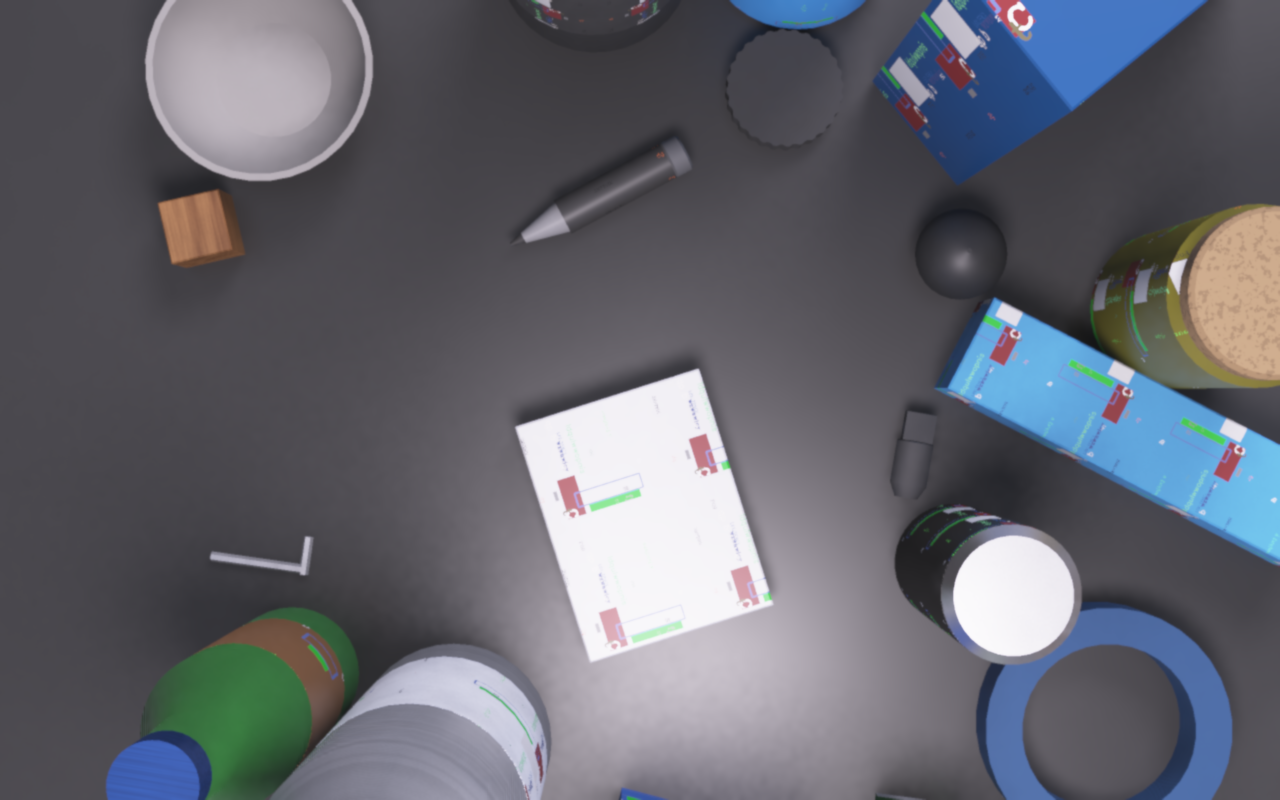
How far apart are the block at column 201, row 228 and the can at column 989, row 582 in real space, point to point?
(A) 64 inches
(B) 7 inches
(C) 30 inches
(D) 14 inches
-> (D)
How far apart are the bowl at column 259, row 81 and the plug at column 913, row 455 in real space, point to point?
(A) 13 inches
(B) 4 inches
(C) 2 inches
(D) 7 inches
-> (A)
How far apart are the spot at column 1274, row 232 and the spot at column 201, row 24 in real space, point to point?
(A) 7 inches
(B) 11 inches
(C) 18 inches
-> (C)
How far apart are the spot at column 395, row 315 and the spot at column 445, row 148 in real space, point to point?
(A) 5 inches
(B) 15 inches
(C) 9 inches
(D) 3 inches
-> (D)
